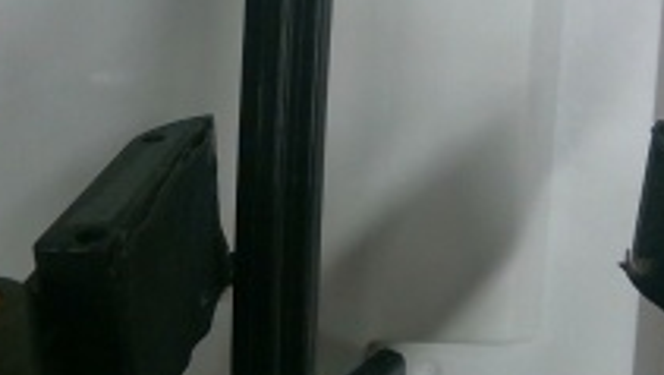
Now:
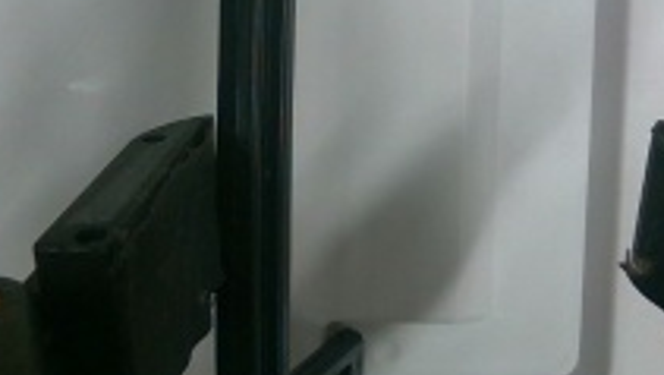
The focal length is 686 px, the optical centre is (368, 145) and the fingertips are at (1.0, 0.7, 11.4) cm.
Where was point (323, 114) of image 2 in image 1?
[358, 115]
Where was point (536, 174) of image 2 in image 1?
[591, 186]
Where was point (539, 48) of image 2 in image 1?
[600, 51]
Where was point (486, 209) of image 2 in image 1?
[536, 221]
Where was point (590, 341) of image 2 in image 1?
[644, 366]
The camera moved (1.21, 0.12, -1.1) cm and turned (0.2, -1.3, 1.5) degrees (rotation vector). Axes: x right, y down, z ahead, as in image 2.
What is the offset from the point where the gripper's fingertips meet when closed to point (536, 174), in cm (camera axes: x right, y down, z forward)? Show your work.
Match in image 1: (591, 186)
Lens distortion: small
Corrected for the turn = (591, 186) rotated by (-0.2, 1.3, -1.5) degrees = (609, 183)
Parallax in x = 609 − 536 = 73 px
Pixels from centre = 609 − 368 = 241 px
Depth = (focal length × move right − pixels from centre × move ahead) ÷ parallax = (686 × 1.21 − 241 × (-1.1)) ÷ 73 = (830.06 − (-265.1)) ÷ 73 = 1095.16 ÷ 73 = 15.0 cm
Right of the camera = (x − centre x) × depth ÷ focal length = (536 − 368) × 15.0 ÷ 686 = 3.7 cm
Down from the camera = (y − centre y) × depth ÷ focal length = (174 − 145) × 15.0 ÷ 686 = 0.6 cm
Offset = (right, down, depth) − fingertips = (3.7, 0.6, 15.0) − (1.0, 0.7, 11.4) = (2.7, -0.1, 3.6) cm
Between the fingers? no
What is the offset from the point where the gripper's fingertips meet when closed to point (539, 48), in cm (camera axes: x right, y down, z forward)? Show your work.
Match in image 1: (600, 51)
Lens distortion: small
Corrected for the turn = (600, 51) rotated by (-0.2, 1.3, -1.5) degrees = (615, 46)
Parallax in x = 615 − 539 = 76 px
Pixels from centre = 615 − 368 = 247 px
Depth = (focal length × move right − pixels from centre × move ahead) ÷ parallax = (686 × 1.21 − 247 × (-1.1)) ÷ 76 = (830.06 − (-271.7)) ÷ 76 = 1101.76 ÷ 76 = 14.5 cm
Right of the camera = (x − centre x) × depth ÷ focal length = (539 − 368) × 14.5 ÷ 686 = 3.6 cm
Down from the camera = (y − centre y) × depth ÷ focal length = (48 − 145) × 14.5 ÷ 686 = -2.1 cm
Offset = (right, down, depth) − fingertips = (3.6, -2.1, 14.5) − (1.0, 0.7, 11.4) = (2.6, -2.8, 3.1) cm
Between the fingers? no
